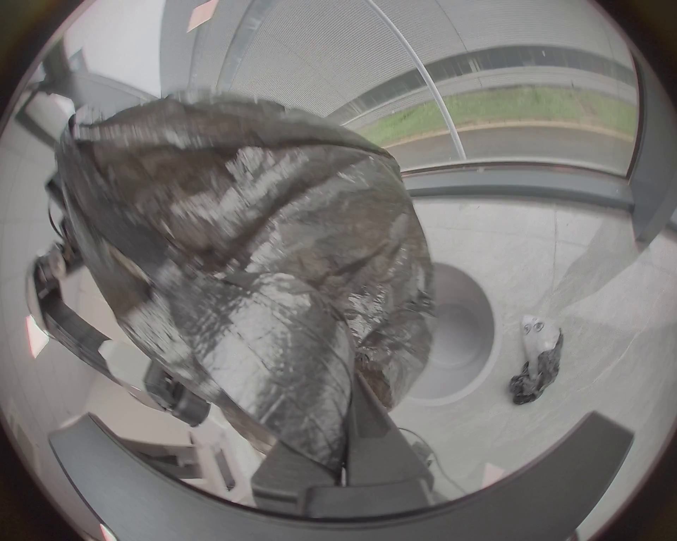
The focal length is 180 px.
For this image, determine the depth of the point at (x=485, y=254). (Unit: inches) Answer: I'd estimate 15.2 inches.
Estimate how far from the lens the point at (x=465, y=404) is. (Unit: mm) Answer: Around 320 millimeters.
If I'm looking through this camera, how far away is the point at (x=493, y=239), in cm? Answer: Roughly 37.7 centimeters.
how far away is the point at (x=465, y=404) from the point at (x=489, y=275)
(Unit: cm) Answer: Estimated: 32.4 centimeters.
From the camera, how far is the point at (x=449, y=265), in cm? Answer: Estimated at 24.6 centimeters.
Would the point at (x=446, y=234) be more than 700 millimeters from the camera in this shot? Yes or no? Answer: No
